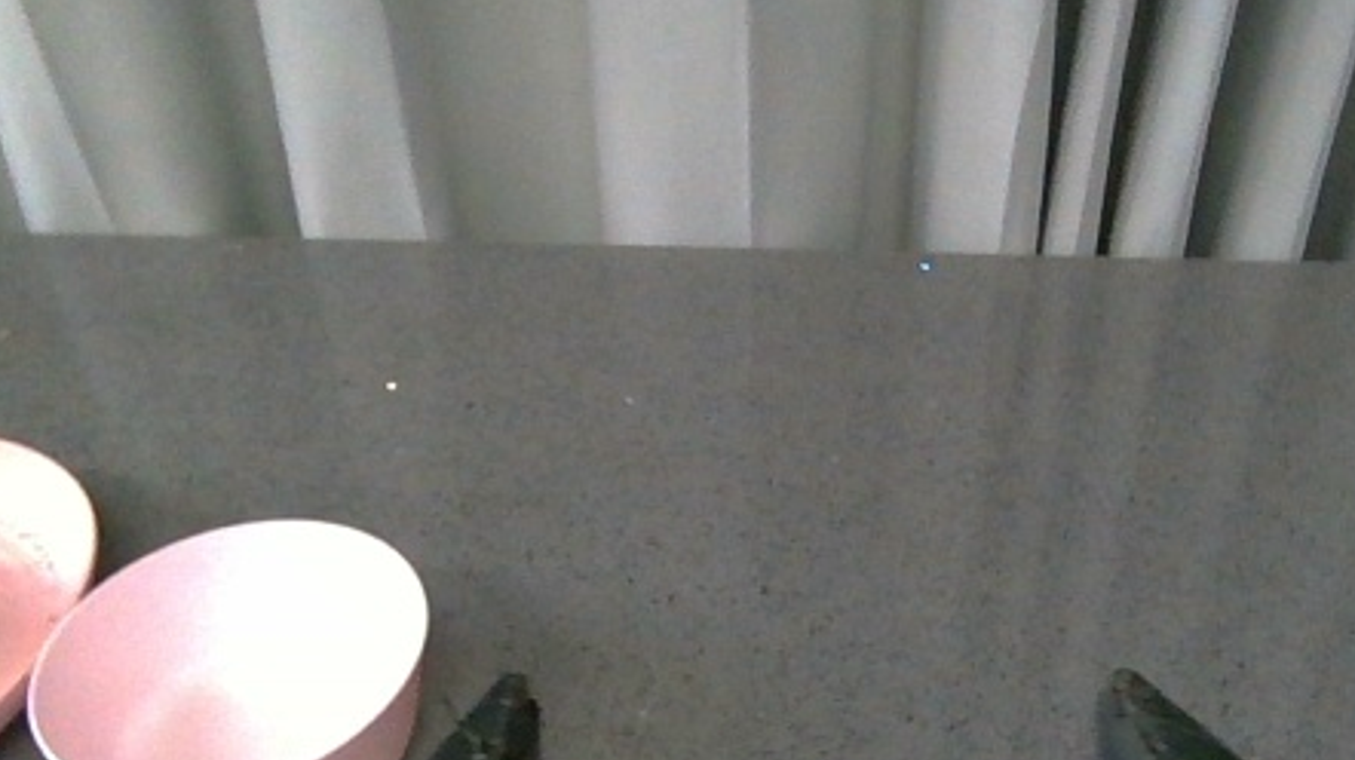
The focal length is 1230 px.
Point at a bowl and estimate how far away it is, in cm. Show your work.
Position in the image: (222, 694)
Edge pixels: (32, 689), (418, 689)
Apparent size = 418 − 32 = 386 px
True size ≈ 11.8 cm
Distance = focal length × true size / apparent size = 1230 × 11.8 / 386 = 37.6 cm
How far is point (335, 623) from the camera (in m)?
0.432
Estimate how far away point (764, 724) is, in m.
0.407
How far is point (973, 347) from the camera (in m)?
0.621
